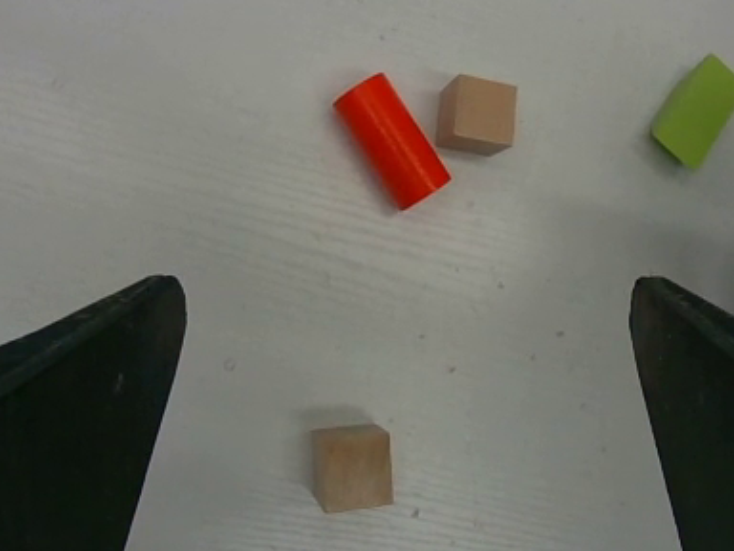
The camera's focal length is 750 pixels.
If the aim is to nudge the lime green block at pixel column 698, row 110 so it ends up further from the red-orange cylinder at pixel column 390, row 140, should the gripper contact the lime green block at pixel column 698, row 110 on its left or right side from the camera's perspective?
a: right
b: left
b: left

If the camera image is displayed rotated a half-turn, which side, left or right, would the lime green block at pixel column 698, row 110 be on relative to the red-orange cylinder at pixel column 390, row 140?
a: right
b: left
b: left

